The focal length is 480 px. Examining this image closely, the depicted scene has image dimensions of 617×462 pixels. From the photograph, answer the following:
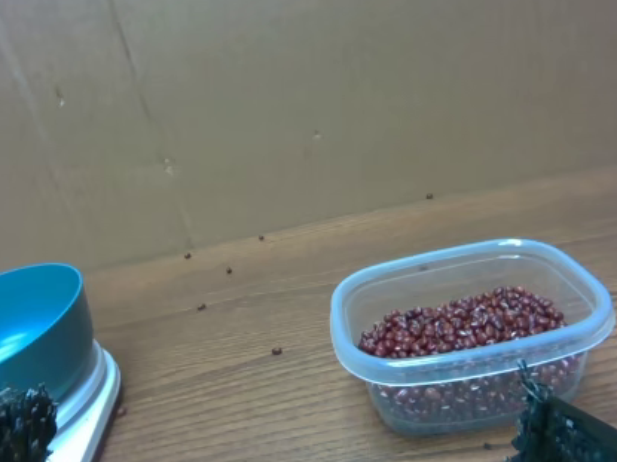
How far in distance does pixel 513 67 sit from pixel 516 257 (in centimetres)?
31.6

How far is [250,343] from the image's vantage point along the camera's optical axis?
0.425 m

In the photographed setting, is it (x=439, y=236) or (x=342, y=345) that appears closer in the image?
(x=342, y=345)

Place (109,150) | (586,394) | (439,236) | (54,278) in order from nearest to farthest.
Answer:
(586,394), (54,278), (439,236), (109,150)

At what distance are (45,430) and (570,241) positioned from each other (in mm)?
485

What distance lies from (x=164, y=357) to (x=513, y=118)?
1.575 feet

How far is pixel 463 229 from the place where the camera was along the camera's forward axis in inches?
21.03

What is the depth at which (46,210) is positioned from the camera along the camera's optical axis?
0.619 meters

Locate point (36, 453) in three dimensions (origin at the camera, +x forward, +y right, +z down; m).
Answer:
(0.085, -0.050, 0.041)

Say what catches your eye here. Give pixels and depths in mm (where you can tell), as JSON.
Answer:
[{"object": "brown cardboard wall", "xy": [309, 95], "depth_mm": 573}, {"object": "clear plastic container", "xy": [472, 333]}, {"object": "white scale", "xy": [85, 430], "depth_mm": 336}]

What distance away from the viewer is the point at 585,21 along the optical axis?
549 mm

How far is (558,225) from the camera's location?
0.499m

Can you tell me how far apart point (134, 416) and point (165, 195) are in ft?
1.035

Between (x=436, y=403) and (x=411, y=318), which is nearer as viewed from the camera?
(x=436, y=403)

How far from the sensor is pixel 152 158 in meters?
0.597

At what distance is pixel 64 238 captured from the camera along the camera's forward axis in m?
0.636

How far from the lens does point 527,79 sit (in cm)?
57.2

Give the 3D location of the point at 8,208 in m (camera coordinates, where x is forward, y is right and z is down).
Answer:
(0.616, -0.395, -0.029)
